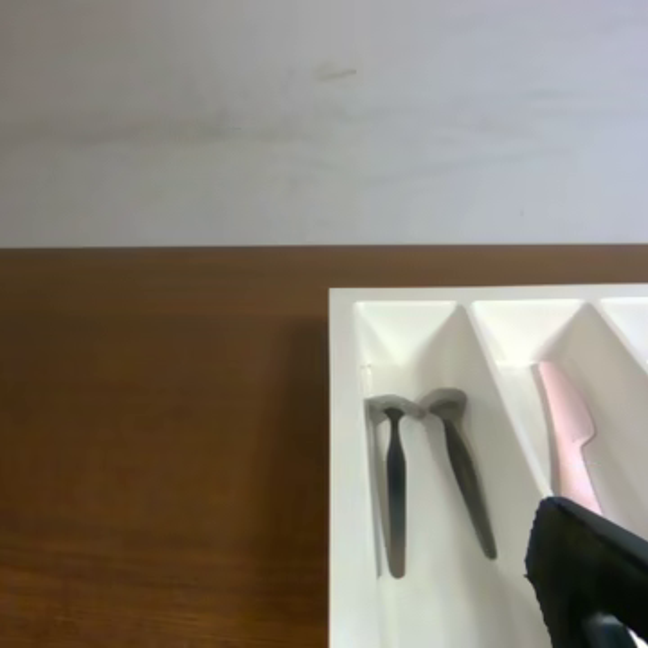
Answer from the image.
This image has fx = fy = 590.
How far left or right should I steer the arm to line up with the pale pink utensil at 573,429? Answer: Maybe 18.6 centimeters to the right.
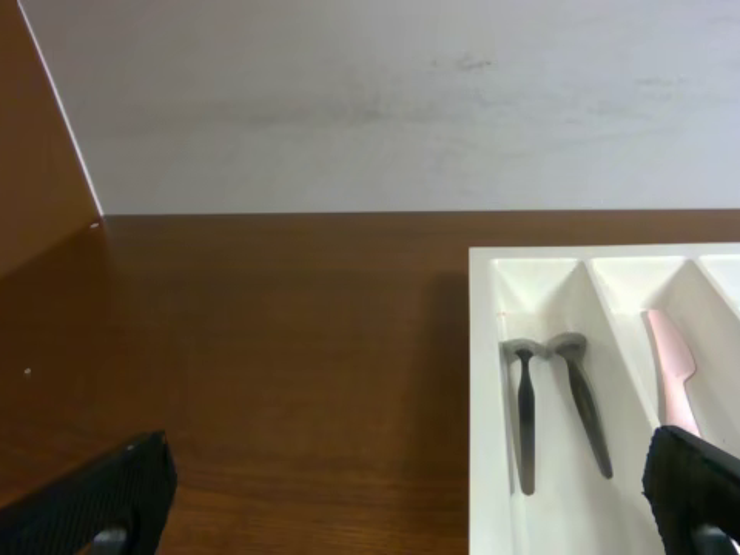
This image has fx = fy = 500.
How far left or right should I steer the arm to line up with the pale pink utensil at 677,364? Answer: Maybe 18.4 centimeters to the right.
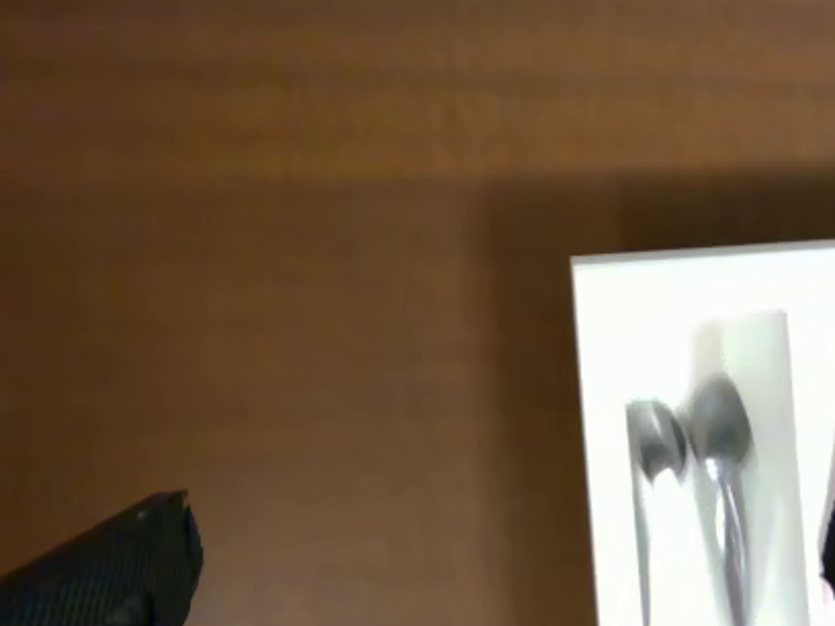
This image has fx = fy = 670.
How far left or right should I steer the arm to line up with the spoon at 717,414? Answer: Maybe 9.8 centimeters to the right.
